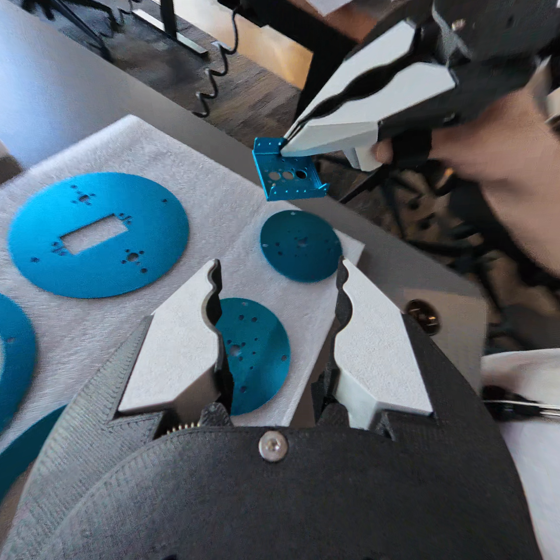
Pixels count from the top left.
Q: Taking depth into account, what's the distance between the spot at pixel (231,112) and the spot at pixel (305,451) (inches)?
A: I get 69 inches.
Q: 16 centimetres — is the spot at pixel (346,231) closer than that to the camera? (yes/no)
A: no
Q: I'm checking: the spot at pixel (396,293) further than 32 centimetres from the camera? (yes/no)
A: no
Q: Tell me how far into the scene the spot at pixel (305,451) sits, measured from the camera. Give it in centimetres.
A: That's 5 centimetres.
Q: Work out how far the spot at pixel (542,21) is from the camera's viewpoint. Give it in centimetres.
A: Roughly 12 centimetres.
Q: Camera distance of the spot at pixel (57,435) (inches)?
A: I'd estimate 2 inches.
